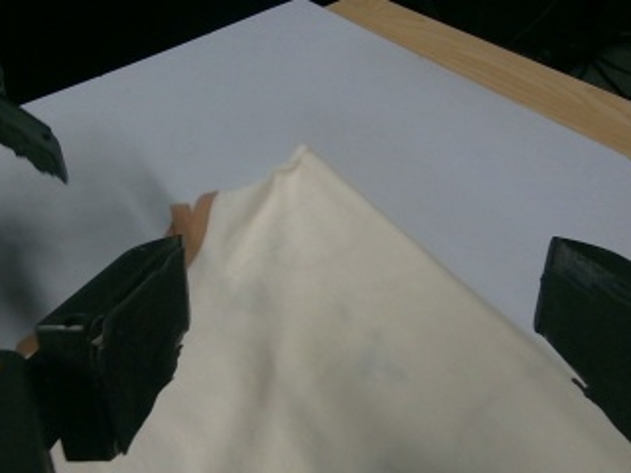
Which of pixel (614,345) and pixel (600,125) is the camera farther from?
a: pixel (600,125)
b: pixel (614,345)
a: pixel (600,125)
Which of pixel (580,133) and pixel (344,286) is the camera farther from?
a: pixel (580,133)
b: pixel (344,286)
a: pixel (580,133)
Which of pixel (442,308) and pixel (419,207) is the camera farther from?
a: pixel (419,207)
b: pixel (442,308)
a: pixel (419,207)
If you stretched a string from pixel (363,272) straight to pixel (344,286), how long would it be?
1.5 cm
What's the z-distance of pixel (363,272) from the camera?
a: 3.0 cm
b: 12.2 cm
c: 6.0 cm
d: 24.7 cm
d: 24.7 cm
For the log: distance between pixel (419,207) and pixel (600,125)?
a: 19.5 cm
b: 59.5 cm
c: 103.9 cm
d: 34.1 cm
a: 19.5 cm
